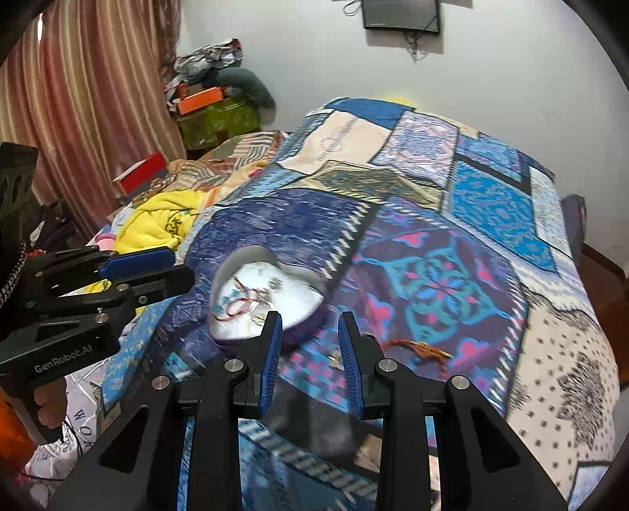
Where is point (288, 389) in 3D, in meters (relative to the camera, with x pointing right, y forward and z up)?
(-0.014, 0.171, -0.102)

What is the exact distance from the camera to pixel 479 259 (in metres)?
0.221

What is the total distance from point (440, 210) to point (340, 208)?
0.517 ft

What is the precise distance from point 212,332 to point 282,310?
6.1 cm

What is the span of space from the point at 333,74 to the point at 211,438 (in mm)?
1600

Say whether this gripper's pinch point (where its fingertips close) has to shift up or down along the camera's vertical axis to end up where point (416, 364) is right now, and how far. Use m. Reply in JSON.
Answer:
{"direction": "down", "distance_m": 0.052}

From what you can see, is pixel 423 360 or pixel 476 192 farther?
pixel 476 192

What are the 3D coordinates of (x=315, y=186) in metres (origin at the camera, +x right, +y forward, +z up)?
(0.013, 0.331, 0.104)

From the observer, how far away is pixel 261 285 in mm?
210

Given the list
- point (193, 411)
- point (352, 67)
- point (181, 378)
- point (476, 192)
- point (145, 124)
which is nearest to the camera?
point (193, 411)

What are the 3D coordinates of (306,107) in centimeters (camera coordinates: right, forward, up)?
(-0.6, 139.7, 102.2)

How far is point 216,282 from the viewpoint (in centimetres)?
20.6

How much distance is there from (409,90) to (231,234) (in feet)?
4.312

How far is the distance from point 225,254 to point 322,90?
146.0cm

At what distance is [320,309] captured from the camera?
0.642 ft

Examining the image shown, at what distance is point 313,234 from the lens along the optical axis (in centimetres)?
27.0

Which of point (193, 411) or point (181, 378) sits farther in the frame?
point (181, 378)

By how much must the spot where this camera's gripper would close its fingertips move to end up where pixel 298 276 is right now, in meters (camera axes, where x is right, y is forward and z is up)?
(-0.009, 0.087, 0.022)

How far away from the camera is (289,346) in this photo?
0.195 m

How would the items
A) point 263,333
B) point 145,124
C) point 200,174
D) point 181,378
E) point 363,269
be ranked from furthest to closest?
point 145,124 > point 200,174 > point 363,269 > point 181,378 > point 263,333

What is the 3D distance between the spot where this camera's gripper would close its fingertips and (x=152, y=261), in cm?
11.2

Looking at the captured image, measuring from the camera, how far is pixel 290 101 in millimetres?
1409

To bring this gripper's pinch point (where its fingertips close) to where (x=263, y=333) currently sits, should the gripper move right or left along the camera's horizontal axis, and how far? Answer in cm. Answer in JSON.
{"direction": "left", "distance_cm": 1.9}

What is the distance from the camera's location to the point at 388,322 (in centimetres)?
19.9

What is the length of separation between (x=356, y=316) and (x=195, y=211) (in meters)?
0.423

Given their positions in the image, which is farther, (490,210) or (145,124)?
(145,124)

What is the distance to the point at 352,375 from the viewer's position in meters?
0.080
